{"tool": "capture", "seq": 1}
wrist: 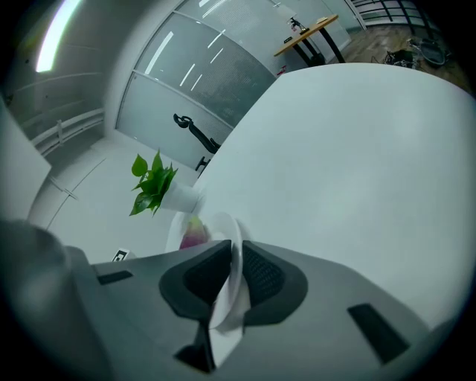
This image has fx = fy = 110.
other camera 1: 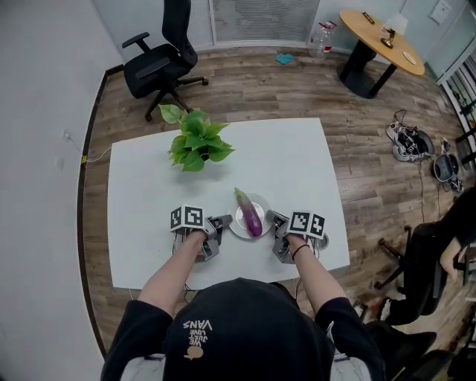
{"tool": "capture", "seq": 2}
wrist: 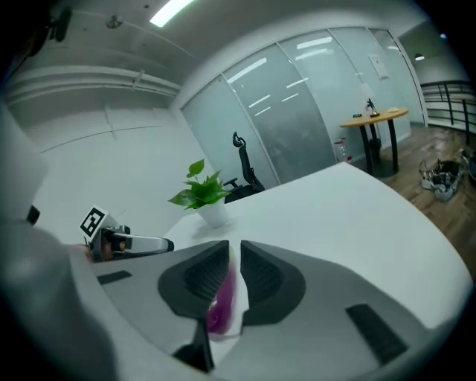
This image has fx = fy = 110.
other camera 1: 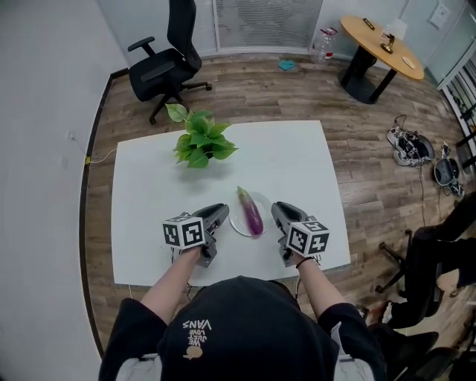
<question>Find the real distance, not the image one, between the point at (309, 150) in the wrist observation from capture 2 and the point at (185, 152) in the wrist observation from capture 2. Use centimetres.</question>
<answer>224.7 cm</answer>
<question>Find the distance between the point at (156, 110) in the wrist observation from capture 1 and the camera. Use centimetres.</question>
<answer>140.0 cm</answer>
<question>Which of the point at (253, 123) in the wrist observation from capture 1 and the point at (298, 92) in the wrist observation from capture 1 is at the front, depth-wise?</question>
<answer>The point at (298, 92) in the wrist observation from capture 1</answer>
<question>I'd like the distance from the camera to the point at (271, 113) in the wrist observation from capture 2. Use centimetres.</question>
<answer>158.9 cm</answer>
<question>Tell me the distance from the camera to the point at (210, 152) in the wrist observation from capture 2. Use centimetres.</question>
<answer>224.2 cm</answer>
